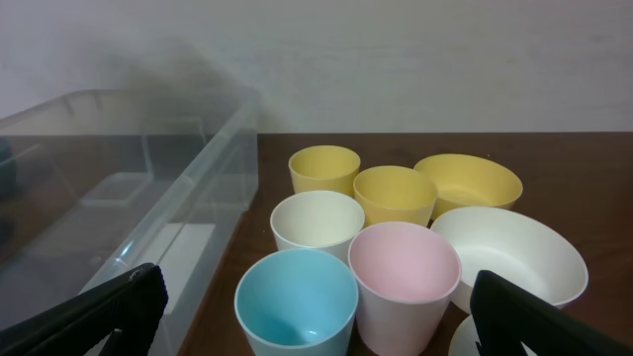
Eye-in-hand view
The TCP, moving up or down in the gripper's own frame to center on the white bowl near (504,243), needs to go 12.4cm down.
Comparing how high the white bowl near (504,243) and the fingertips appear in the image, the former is higher.
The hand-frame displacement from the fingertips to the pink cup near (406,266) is 7.4cm to the right, 10.3cm down and 13.5cm forward.
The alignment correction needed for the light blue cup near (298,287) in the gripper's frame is 1.2cm to the left and 10.7cm down.
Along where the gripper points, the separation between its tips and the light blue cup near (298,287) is 11.5cm.
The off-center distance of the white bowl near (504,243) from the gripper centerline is 19.2cm to the right.
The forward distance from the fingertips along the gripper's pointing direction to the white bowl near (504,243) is 19.5cm.
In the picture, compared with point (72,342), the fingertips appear higher.
